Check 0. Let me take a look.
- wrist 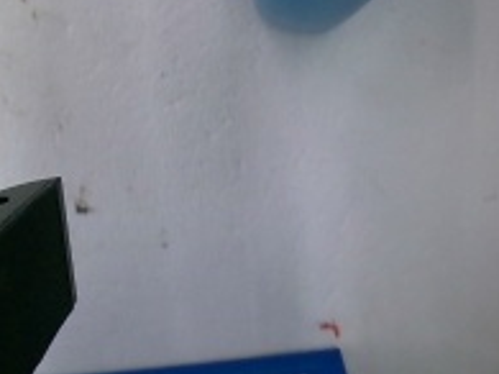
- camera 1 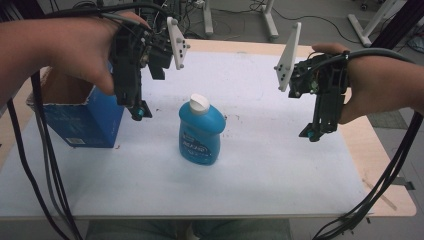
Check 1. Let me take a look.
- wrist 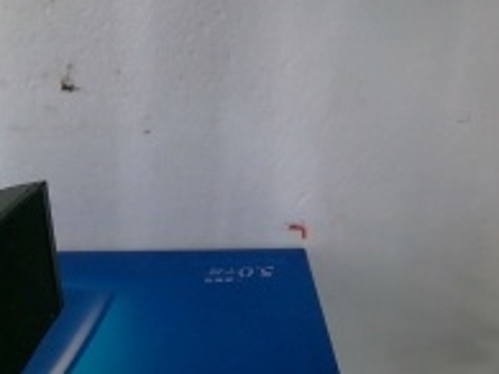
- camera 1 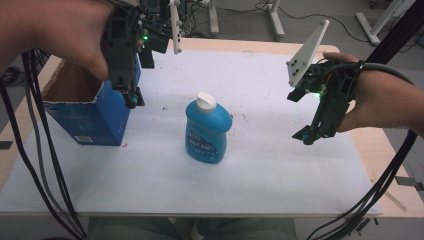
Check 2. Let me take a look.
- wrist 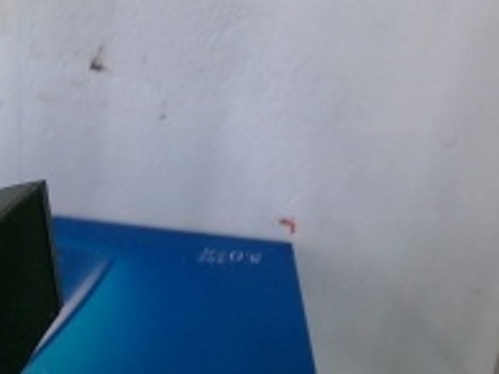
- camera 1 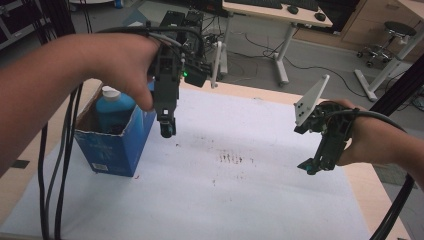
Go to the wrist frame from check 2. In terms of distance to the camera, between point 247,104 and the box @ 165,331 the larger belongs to point 247,104.
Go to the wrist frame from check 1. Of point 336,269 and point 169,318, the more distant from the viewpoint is point 336,269.
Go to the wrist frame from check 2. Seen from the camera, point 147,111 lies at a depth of 29.9 centimeters.
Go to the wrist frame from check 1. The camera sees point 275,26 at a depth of 26.3 centimeters.
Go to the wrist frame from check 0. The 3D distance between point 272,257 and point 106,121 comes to 10.2 centimeters.
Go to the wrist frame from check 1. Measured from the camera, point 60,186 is 28.2 centimeters away.
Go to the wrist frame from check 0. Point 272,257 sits 27.0 centimeters from the camera.
